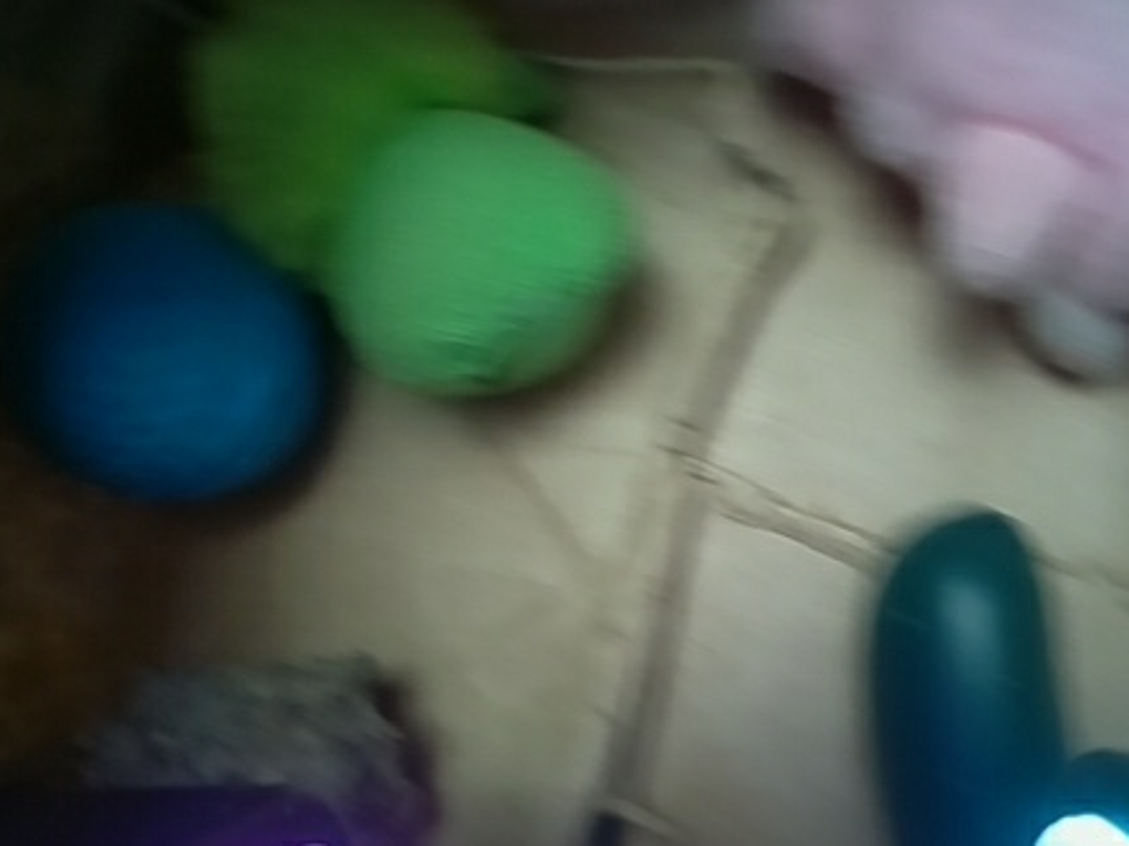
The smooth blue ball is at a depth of 10.4 cm.
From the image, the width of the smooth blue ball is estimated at 4.0 cm.
